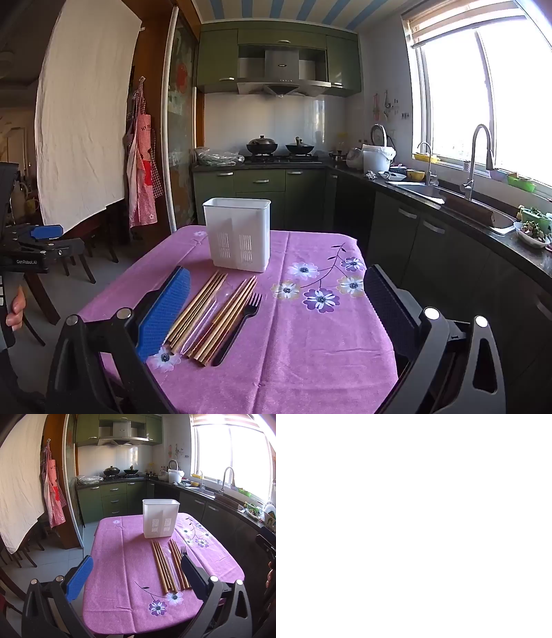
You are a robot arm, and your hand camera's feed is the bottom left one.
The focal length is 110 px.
What's the distance to the tiled floor at x=57, y=560 from the camera position?
1: 45 inches
2: 114 inches
3: 71 inches
Answer: 1: 45 inches
which one is more distant the surface at x=156, y=454 or the black plastic fork at x=183, y=551
1: the surface at x=156, y=454
2: the black plastic fork at x=183, y=551
Answer: 1: the surface at x=156, y=454
Find out if the white slotted utensil holder at x=161, y=518 is farther than 40 inches from the camera
1: No
2: Yes
Answer: 1: No
For this image, determine the depth of the purple flowered tablecloth at x=120, y=568.
1: 23 inches
2: 13 inches
Answer: 2: 13 inches
Going by depth from the camera, is the sink counter at x=206, y=492 the nearer one relative to the surface at x=174, y=517?
1: No
2: Yes
Answer: 1: No
camera to the surface at x=178, y=449 distance pls
1: 141 inches
2: 39 inches
3: 92 inches
4: 59 inches
Answer: 4: 59 inches
Tell me how far it is between the white slotted utensil holder at x=161, y=518 and the tiled floor at x=57, y=560.
1: 59 inches
2: 36 inches
Answer: 1: 59 inches
